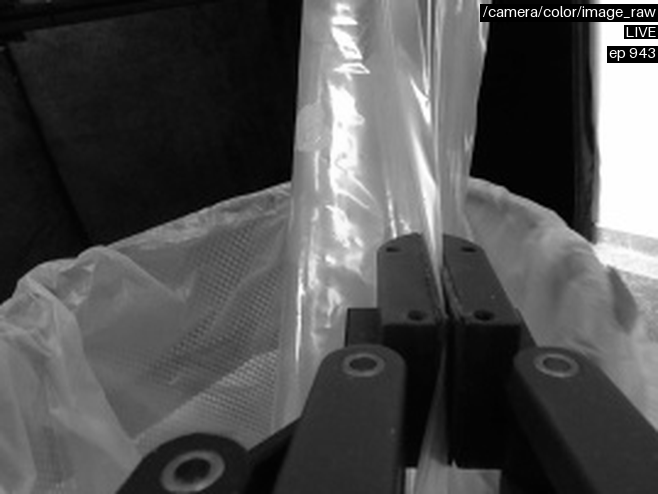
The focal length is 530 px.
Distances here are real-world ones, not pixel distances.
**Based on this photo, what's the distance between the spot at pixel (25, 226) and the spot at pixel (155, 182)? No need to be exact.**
0.27 m

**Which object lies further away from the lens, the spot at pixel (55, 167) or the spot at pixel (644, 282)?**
The spot at pixel (644, 282)

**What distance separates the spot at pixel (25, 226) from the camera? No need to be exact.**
1.15 m

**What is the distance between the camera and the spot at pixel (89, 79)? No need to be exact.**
1.11 m

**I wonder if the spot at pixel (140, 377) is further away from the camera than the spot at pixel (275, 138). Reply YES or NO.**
NO

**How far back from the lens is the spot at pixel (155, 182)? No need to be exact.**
1.24 m

